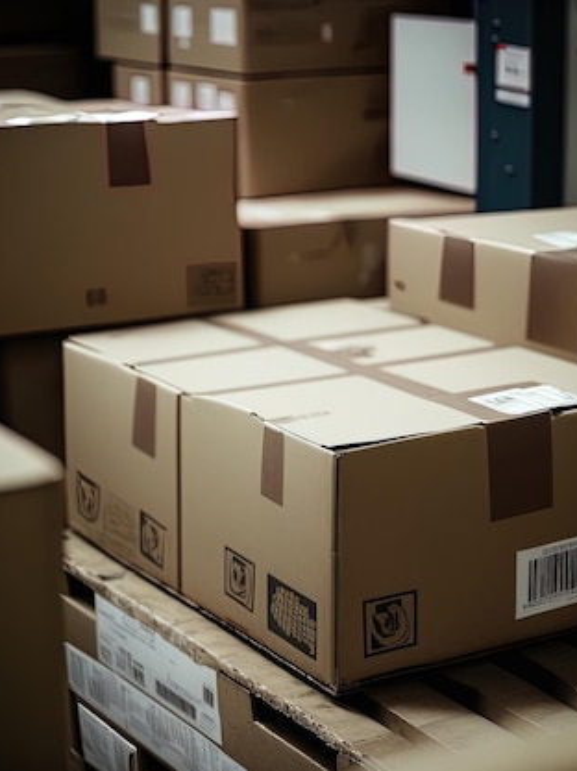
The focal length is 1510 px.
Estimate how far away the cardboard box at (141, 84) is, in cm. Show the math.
Endpoints: (111, 84), (165, 84)
Actual size ≈ 12.2 cm
Apparent size = 165 - 111 = 54 px
Depth = focal length × actual size / apparent size = 1510 × 12.2 / 54 = 341.1 cm
